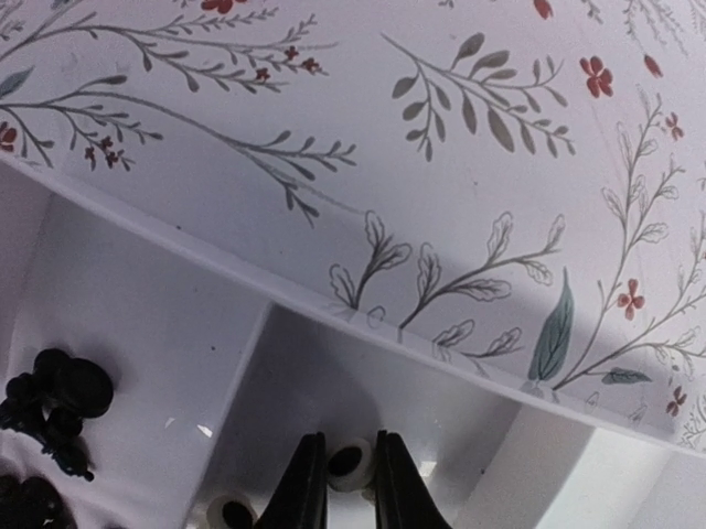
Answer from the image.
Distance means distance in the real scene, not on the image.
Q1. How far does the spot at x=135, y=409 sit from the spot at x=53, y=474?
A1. About 5.2 cm.

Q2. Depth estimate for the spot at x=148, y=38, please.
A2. About 9.0 cm.

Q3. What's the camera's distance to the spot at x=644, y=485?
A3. About 10.9 cm.

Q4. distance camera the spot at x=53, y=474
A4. About 8.8 cm.

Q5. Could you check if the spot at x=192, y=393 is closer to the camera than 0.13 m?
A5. Yes.

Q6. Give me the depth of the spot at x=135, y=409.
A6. About 9.1 cm.

